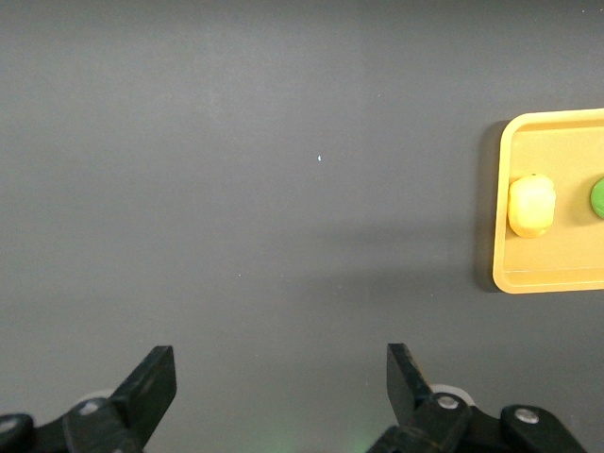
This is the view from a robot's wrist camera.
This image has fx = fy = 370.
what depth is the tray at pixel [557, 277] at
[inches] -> 22.1 in.
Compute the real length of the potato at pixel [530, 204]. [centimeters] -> 8.8 cm.
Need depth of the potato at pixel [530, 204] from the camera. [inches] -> 19.7 in.
